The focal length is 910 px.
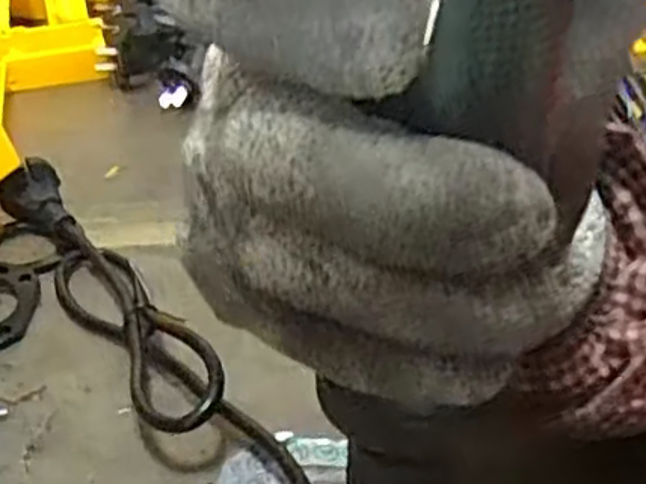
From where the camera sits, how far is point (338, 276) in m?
0.157

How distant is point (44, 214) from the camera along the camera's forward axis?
43.3cm

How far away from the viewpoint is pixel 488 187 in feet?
0.492

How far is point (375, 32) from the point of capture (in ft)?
0.456

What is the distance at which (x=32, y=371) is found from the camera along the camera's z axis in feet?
1.175

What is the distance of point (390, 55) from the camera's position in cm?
14.1

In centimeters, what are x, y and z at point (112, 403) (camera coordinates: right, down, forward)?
(-8.3, 6.3, 34.5)

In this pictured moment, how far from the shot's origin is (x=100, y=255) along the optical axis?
418 mm

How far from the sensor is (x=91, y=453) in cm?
32.5

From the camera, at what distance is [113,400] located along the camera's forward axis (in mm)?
346

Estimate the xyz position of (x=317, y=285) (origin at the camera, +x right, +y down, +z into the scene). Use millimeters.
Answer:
(-1, 8, 158)

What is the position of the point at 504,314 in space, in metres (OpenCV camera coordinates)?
(0.030, 0.013, 0.161)
